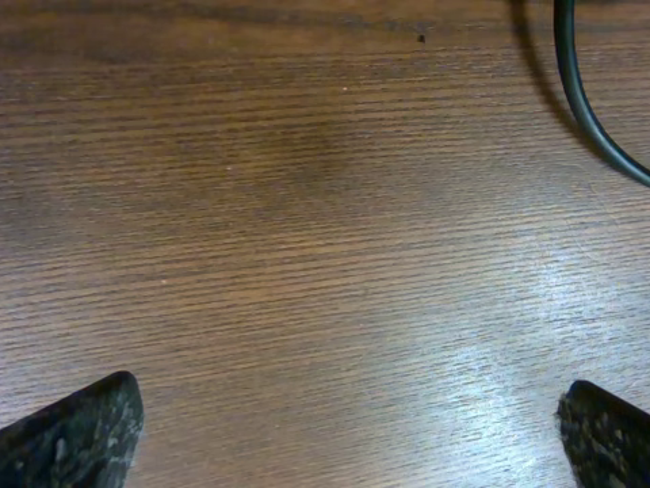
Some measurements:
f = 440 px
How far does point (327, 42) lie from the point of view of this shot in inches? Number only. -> 5.2
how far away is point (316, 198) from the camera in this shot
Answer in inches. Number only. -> 5.7
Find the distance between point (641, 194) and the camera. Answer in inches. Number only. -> 6.3
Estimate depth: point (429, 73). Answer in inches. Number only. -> 5.5
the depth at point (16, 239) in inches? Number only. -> 5.3
